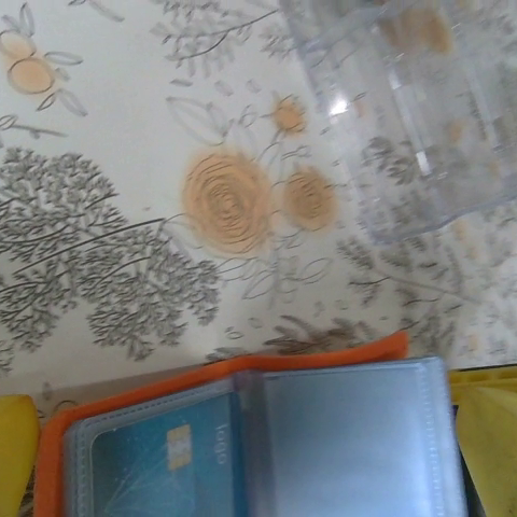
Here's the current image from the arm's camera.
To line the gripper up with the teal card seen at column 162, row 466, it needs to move 2.4 centimetres to the left.
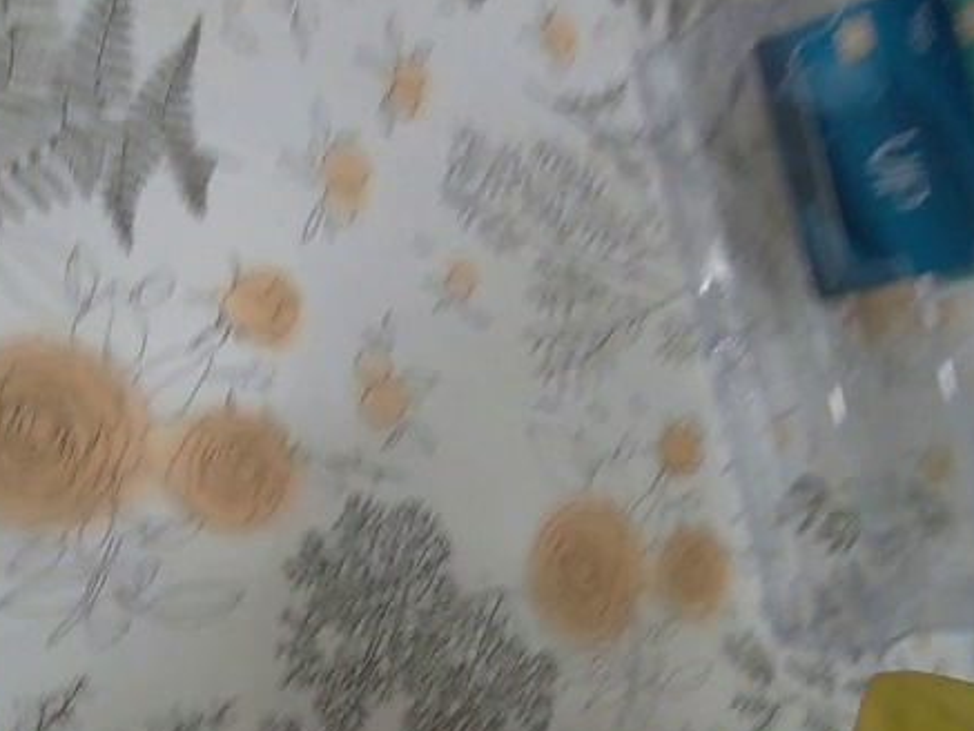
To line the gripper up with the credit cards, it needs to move 14.1 centimetres to the right.
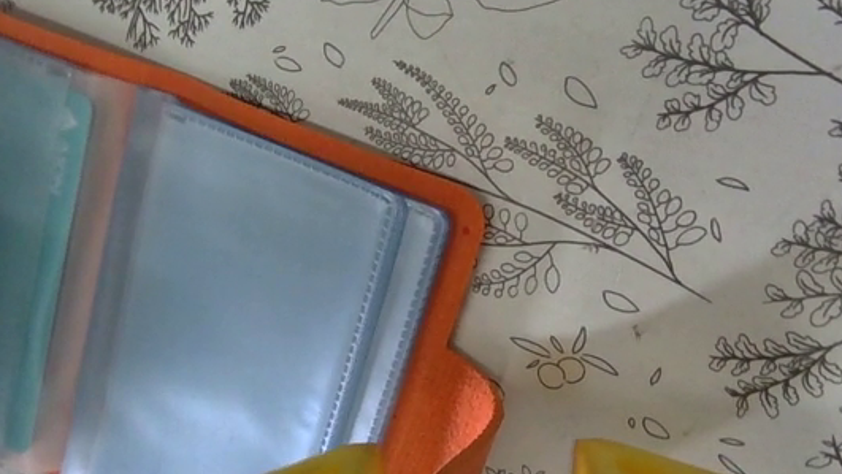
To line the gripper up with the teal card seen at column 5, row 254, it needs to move 10.3 centimetres to the left.
